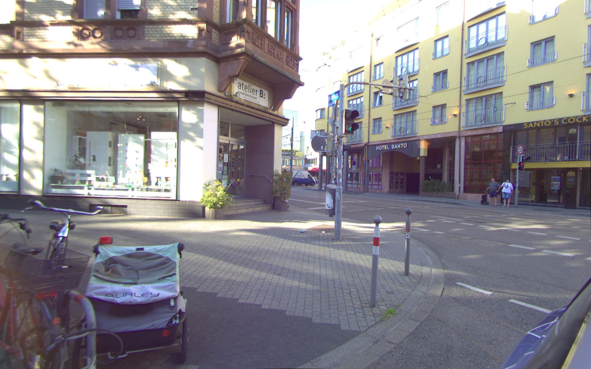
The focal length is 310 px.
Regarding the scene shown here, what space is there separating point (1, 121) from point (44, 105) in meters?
2.04

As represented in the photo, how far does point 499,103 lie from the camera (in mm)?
21849

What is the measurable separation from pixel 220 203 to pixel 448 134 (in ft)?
73.3

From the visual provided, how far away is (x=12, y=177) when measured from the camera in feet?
31.8

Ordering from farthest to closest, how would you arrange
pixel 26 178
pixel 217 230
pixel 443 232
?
pixel 26 178, pixel 443 232, pixel 217 230

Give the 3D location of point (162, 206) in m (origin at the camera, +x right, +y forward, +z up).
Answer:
(-3.67, 8.72, -0.71)

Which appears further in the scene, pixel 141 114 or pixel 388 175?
pixel 388 175

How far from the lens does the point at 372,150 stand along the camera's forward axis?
32.2 m

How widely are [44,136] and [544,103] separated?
1009 inches

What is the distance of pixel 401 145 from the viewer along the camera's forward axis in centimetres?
2894

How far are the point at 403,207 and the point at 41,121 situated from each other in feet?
48.7

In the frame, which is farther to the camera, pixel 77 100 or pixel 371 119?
pixel 371 119

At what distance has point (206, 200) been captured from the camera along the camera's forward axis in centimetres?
860

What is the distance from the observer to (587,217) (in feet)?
44.6

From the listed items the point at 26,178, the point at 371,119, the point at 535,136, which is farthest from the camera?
the point at 371,119

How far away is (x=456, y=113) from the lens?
78.9ft

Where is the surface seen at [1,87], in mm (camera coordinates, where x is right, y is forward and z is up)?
(-8657, 9108, 2697)

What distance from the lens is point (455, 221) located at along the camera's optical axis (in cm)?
1076

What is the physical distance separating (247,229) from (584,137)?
21130mm

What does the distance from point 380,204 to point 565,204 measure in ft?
38.8

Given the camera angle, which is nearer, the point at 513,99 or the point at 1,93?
the point at 1,93

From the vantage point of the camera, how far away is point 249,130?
40.1 feet

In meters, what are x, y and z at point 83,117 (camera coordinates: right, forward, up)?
(-7.13, 10.45, 2.09)
